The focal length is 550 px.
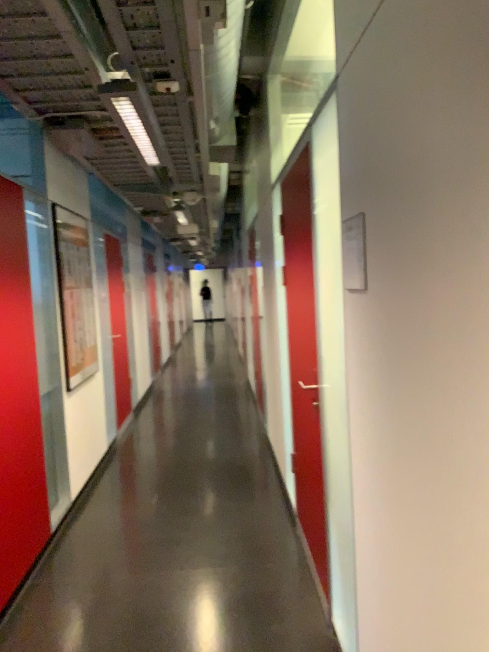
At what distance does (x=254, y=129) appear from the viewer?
3963 mm

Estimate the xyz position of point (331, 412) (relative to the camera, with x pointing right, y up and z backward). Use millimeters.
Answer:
(323, -345, -2018)

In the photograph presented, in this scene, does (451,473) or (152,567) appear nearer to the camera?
(451,473)

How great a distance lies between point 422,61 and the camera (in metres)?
1.04

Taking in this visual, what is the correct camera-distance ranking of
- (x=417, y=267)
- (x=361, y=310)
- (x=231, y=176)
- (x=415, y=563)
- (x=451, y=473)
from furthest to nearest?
(x=231, y=176) → (x=361, y=310) → (x=415, y=563) → (x=417, y=267) → (x=451, y=473)

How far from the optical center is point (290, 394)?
3186mm

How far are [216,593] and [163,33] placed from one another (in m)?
2.49

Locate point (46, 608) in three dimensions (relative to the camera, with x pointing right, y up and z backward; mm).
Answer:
(-958, -1406, -2660)

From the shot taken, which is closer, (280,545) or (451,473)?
(451,473)

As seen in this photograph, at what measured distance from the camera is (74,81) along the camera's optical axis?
200 centimetres

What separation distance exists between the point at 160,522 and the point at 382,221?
2880 millimetres

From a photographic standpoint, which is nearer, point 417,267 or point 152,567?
point 417,267

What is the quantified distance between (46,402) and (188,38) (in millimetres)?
2504

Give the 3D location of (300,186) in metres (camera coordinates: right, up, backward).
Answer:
(0.28, 0.64, -2.66)

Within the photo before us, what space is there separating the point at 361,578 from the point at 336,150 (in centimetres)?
130

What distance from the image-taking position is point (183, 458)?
4816 mm

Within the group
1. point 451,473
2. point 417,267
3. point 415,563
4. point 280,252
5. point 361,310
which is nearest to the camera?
point 451,473

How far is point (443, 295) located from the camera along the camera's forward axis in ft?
3.25

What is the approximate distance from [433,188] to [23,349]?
8.37 ft

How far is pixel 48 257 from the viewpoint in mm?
3445

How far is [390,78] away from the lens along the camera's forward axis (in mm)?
1247

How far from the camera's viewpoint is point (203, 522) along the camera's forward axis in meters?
3.55

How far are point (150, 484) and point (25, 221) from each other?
223cm
